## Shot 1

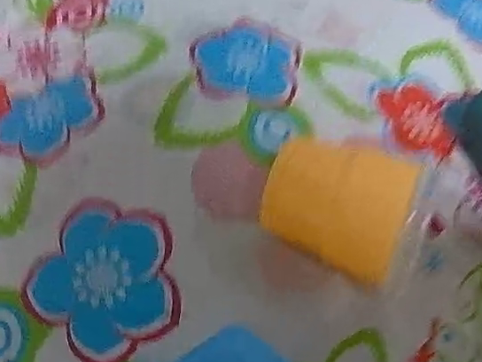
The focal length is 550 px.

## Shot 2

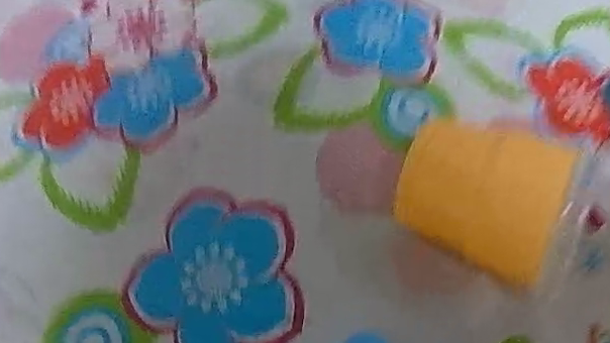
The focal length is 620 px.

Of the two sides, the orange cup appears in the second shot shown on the right.
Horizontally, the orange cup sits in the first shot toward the right.
